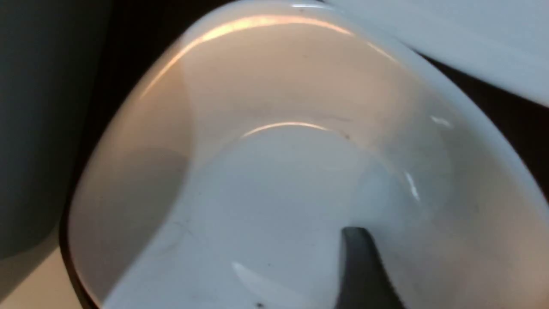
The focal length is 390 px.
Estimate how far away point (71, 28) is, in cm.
10.9
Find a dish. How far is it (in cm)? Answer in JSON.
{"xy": [274, 171], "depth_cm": 13.6}
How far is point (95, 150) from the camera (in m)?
0.13
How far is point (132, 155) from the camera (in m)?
0.13
